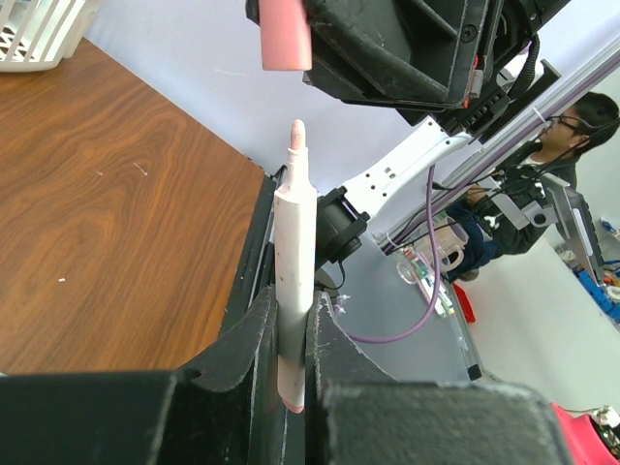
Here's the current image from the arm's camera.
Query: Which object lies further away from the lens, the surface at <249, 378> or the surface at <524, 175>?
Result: The surface at <524, 175>.
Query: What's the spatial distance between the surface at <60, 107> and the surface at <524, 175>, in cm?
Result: About 84.9 centimetres.
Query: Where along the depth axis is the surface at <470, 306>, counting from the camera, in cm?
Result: About 288.0 centimetres.
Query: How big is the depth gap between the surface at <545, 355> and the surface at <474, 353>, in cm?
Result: About 136.6 centimetres.
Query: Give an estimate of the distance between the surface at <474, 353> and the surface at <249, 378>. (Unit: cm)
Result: About 91.9 centimetres.
